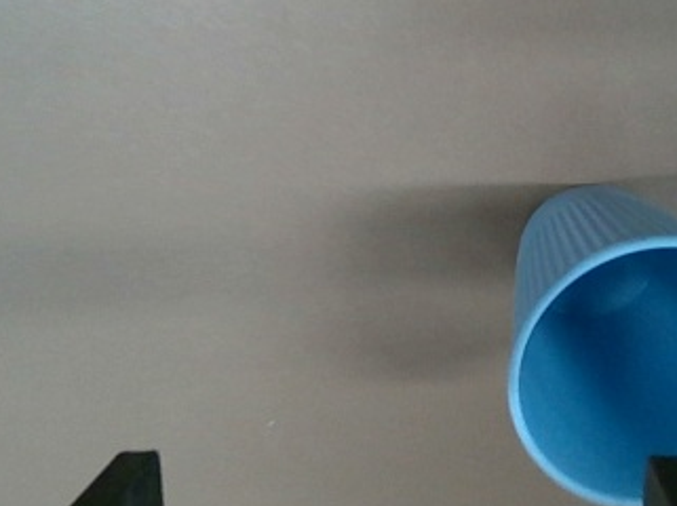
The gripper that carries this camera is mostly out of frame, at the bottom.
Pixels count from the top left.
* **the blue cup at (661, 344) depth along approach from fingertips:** 0.136 m
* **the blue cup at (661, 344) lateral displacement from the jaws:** 0.086 m to the right
